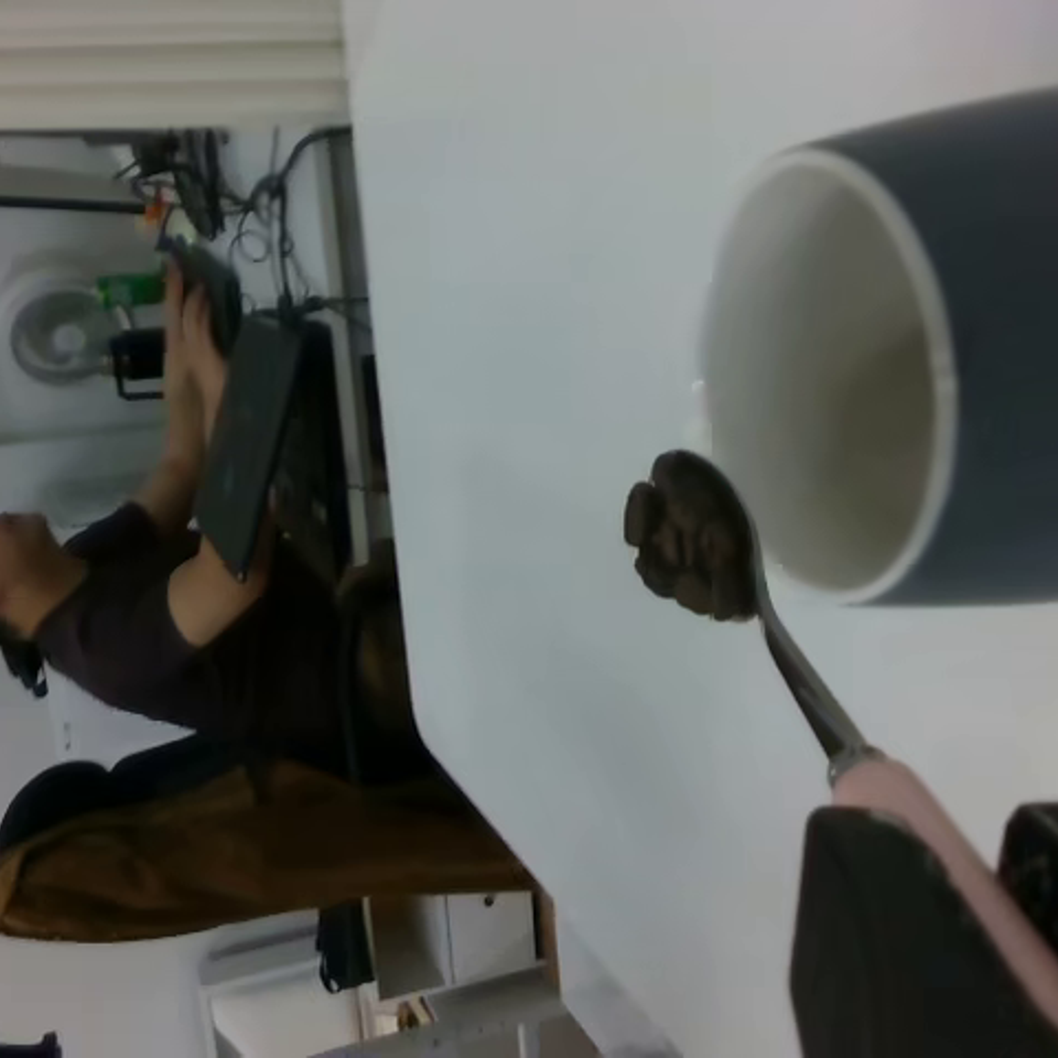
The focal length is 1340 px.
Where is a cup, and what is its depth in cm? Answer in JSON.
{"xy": [1006, 254], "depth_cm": 20.3}
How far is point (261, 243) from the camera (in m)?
1.600
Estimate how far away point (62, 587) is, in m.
1.945
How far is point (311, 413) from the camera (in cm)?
136.4
